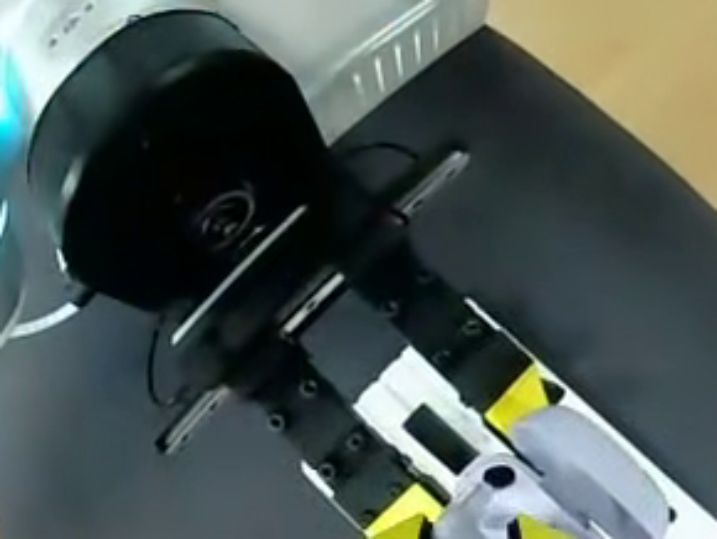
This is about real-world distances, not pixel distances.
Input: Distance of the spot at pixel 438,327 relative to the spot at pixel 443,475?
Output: 7.8 in
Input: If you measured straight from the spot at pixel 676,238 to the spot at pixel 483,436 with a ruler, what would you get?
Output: 7.9 in
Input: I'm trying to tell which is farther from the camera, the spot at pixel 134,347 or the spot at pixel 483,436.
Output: the spot at pixel 134,347
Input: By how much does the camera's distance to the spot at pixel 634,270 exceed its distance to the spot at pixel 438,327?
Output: 7.2 in
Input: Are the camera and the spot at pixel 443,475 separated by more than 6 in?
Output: yes
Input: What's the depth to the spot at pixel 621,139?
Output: 14.4 in
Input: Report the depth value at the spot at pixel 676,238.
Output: 12.9 in
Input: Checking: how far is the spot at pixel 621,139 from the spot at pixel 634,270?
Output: 4.4 in
